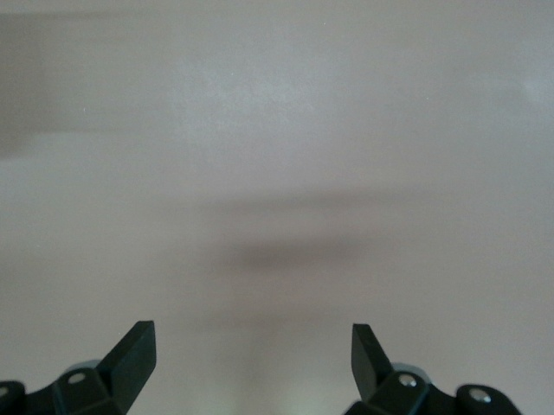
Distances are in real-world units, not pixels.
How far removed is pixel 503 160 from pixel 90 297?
746 millimetres

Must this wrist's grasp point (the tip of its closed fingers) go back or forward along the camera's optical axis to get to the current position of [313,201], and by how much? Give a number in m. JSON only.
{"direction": "forward", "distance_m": 0.397}

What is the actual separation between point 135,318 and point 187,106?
0.381 meters

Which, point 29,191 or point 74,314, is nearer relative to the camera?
point 29,191

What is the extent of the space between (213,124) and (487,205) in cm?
48.0

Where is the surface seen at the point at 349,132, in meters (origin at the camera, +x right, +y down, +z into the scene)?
(0.113, -0.123, 0.540)

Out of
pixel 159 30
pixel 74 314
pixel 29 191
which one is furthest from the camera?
pixel 74 314

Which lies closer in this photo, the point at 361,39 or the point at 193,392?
the point at 361,39

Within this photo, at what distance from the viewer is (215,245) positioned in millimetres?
571

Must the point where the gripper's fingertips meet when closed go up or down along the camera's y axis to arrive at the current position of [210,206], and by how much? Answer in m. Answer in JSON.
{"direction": "up", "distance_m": 0.064}

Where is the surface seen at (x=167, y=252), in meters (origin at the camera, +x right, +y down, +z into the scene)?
(-0.191, 0.074, 0.572)

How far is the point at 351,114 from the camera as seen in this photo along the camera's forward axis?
53.4 centimetres

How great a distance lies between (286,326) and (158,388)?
0.885 feet

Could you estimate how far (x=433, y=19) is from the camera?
509 millimetres

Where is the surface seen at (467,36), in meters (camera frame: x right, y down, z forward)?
(0.292, -0.268, 0.515)

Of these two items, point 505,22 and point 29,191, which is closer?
point 505,22

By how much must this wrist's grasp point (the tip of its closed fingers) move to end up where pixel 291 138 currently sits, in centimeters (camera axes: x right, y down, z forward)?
(3.0, -17.3, 37.6)

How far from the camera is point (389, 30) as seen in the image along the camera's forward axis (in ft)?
1.677

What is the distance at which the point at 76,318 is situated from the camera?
0.593 meters

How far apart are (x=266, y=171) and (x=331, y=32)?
236 millimetres

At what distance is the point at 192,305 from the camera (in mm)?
592

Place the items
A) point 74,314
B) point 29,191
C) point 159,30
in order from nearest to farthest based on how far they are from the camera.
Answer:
1. point 159,30
2. point 29,191
3. point 74,314

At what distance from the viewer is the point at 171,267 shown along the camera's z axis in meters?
0.577

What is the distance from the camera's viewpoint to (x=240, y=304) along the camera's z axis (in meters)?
0.593

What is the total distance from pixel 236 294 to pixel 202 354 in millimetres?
136

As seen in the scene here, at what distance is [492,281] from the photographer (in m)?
0.595

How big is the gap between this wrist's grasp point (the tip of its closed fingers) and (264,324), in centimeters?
46.3
